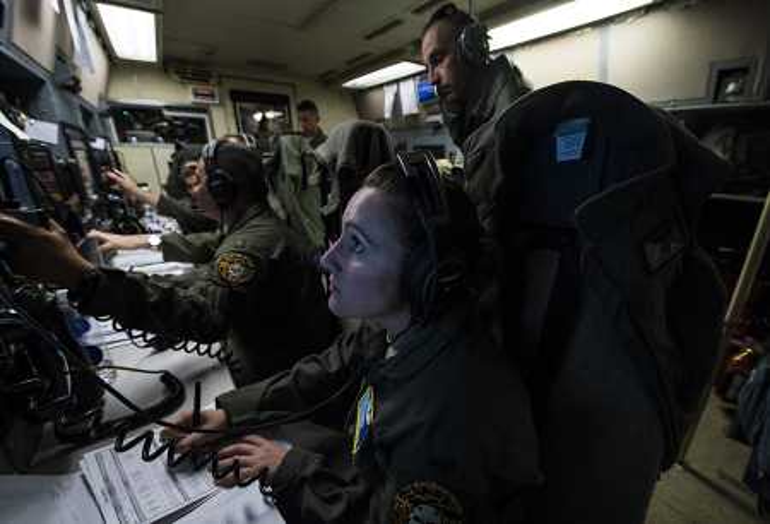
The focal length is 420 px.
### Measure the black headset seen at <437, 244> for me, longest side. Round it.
21 cm

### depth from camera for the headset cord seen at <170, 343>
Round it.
91 cm

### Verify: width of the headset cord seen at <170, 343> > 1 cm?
Yep

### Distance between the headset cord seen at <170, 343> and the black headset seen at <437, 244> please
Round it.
69 cm

